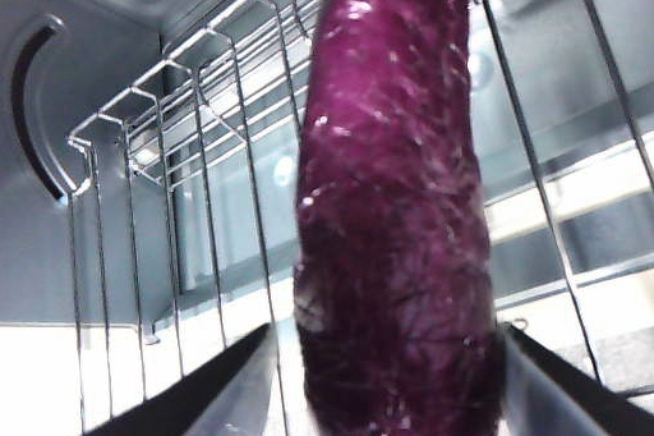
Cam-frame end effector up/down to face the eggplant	up
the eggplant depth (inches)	4
